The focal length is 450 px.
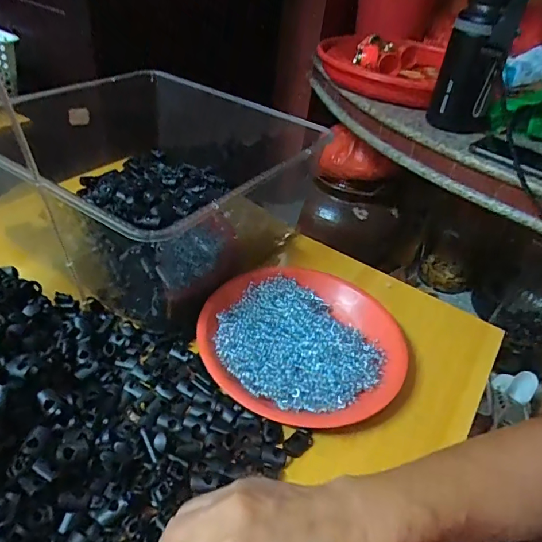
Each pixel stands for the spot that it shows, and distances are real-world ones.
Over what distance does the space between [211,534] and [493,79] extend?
0.74 metres

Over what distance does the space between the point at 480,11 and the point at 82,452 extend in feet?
2.25

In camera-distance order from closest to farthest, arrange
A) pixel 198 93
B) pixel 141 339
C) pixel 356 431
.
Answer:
1. pixel 356 431
2. pixel 141 339
3. pixel 198 93

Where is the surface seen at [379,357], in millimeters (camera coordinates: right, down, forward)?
(103, 82, 428)

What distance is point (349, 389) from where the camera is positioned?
0.39m

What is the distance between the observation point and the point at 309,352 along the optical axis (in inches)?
15.94

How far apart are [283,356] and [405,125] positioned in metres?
0.53

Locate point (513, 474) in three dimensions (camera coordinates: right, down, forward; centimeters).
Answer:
(15.1, 12.7, 28.2)

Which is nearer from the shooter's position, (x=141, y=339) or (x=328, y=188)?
(x=141, y=339)

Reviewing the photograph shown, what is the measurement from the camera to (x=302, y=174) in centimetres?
103.9

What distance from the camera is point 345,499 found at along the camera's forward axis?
25.7 cm

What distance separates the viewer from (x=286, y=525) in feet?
0.77

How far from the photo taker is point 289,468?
350 millimetres

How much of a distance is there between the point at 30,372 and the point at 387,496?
0.26m

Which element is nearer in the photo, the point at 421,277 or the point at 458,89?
the point at 458,89

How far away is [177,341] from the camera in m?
0.43

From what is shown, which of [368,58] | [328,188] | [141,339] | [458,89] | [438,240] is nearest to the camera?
[141,339]

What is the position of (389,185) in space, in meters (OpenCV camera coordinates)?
(0.283, -0.205, 1.081)

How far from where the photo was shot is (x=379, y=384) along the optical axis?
1.315 ft

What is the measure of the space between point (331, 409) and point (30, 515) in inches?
8.89

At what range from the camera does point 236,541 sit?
219mm

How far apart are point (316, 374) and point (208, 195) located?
0.26 meters

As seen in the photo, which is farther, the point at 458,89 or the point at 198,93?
the point at 458,89
